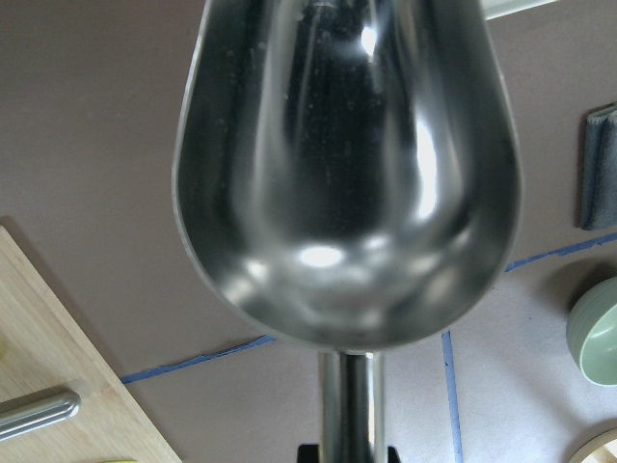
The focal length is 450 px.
Tell me the depth offset from point (298, 246) to point (107, 434). Use a full sentence. With point (298, 246) set to zero depth, point (107, 434) sits at 12.8 in.
In this picture, how far from the camera is point (561, 235)? Use a full sentence. The camera sees point (561, 235) at a depth of 18.0 in.
More than 10 in between the camera and point (190, 177)? True or false? False.
Identify the one closer to the camera: point (73, 91) or point (319, 240). Use a full sentence. Between point (73, 91) and point (319, 240), the one closer to the camera is point (319, 240).
What's the spatial distance between point (107, 434) and point (561, 235)? Use a full sentence. The Euclidean distance from point (107, 434) to point (561, 235) measures 19.9 in.
